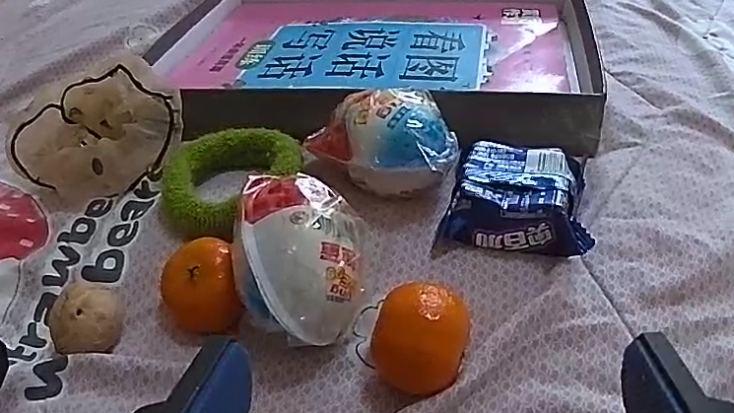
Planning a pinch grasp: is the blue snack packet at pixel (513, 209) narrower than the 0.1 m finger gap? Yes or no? yes
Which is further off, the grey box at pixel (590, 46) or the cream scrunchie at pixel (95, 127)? the grey box
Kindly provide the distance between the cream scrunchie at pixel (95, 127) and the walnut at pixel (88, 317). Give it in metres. ~0.139 m
